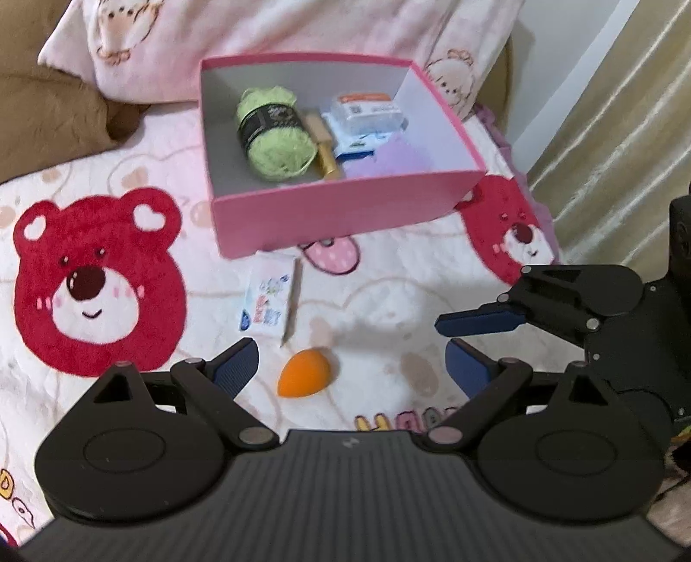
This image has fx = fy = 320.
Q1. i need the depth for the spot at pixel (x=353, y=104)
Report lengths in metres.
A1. Close to 0.383 metres.

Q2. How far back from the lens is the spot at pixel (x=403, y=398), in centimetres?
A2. That's 30.0 centimetres.

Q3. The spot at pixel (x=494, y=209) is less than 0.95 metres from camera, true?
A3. yes

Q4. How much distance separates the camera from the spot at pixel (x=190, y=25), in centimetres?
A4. Roughly 25.3 centimetres from the viewpoint.

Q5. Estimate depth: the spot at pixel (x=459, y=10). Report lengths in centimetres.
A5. It's roughly 33.6 centimetres from the lens.

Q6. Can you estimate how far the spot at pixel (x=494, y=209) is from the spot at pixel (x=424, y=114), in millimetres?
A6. ~172 millimetres

